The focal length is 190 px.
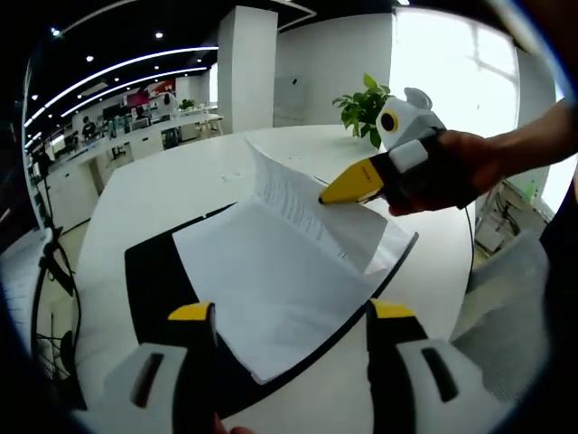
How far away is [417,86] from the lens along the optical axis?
5.002 ft

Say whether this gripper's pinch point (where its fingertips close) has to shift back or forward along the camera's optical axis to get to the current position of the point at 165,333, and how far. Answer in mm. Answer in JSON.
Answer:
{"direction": "back", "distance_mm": 53}

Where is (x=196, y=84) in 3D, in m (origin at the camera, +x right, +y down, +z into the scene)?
(-3.507, -4.896, 5.132)

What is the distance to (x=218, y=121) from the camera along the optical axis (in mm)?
2244

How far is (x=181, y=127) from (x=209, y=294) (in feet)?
16.016

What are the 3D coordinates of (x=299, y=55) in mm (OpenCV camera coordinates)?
(143, -2808, 2431)

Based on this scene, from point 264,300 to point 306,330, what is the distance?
6.4 centimetres

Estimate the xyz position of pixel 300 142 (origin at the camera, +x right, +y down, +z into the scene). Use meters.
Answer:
(0.042, -0.343, 0.831)

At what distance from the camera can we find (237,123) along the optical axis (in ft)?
8.339

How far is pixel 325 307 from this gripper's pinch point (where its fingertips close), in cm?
11.3

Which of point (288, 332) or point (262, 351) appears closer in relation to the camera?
point (262, 351)

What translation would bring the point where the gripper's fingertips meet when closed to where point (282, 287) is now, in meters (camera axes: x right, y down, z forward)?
(-0.015, 0.032, 0.116)

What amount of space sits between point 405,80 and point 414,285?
2591mm

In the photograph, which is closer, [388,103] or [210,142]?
[388,103]

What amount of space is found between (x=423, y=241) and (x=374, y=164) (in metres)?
0.282

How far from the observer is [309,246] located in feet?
0.957

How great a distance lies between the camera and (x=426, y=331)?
170mm

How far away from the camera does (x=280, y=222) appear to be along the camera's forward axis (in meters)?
0.335

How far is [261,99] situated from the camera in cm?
254.2

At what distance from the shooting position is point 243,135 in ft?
3.144

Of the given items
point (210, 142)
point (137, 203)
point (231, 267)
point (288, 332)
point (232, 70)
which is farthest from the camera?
point (232, 70)

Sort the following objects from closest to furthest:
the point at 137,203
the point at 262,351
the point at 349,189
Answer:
the point at 349,189 → the point at 262,351 → the point at 137,203

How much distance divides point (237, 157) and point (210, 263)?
47.5 centimetres

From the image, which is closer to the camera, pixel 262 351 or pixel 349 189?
pixel 349 189

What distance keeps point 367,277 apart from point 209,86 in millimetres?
7191

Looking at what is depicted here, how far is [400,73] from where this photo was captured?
1.593 metres

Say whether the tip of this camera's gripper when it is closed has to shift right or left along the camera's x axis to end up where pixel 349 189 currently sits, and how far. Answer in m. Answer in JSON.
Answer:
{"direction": "right", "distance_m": 0.040}
